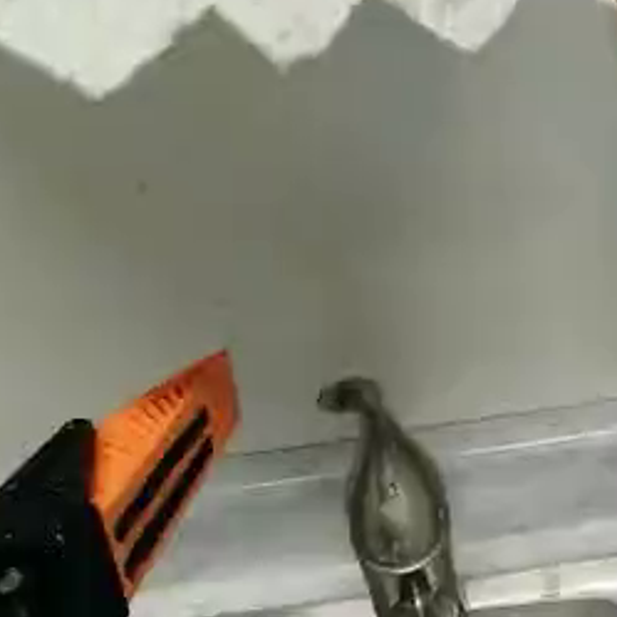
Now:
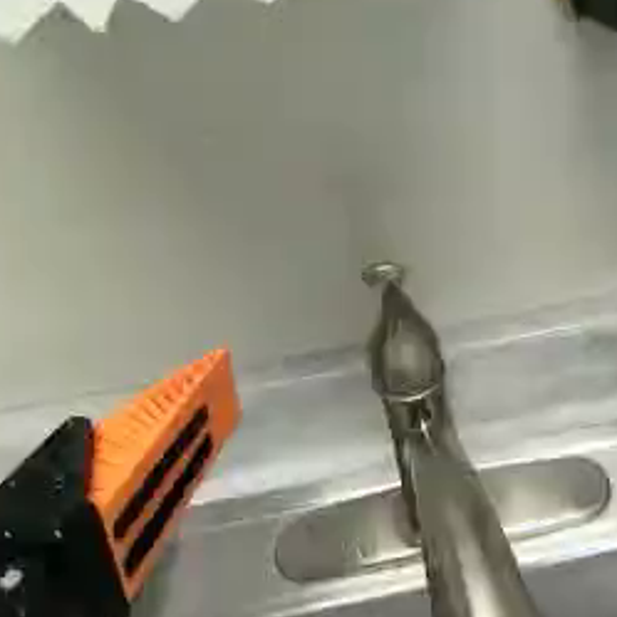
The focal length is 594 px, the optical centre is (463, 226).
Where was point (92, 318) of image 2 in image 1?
[4, 401]
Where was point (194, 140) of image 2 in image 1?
[134, 192]
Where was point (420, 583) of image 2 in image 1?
out of view
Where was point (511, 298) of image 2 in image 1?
[534, 394]
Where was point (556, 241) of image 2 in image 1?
[596, 331]
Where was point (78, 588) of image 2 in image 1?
on the gripper
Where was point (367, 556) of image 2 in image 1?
out of view
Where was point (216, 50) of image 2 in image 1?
[164, 79]
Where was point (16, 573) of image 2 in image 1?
on the gripper
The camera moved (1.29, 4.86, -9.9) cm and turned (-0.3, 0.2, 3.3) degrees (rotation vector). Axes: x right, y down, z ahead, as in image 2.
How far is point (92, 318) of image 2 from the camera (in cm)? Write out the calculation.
Match in image 1: (4, 401)
Lens distortion: small
Without the rotation = (4, 401) rotated by (0.3, -0.2, -3.3) degrees = (12, 424)
Shift in y = 424 - 318 = 106 px
Pixels from centre = 424 - 226 = 198 px
Depth = (focal length × move down - pixels from centre × move ahead) / shift = (594 × 4.86 - 198 × (-9.9)) / 106 = (2886.84 - (-1960.2)) / 106 = 4847.04 / 106 = 45.7 cm
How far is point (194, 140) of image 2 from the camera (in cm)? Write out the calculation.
Match in image 1: (134, 192)
Lens distortion: small
Without the rotation = (134, 192) rotated by (0.3, -0.2, -3.3) degrees = (130, 208)
Shift in y = 208 - 140 = 68 px
Pixels from centre = 208 - 226 = -18 px
Depth = (focal length × move down - pixels from centre × move ahead) / shift = (594 × 4.86 - (-18) × (-9.9)) / 68 = (2886.84 - 178.2) / 68 = 2708.64 / 68 = 39.8 cm
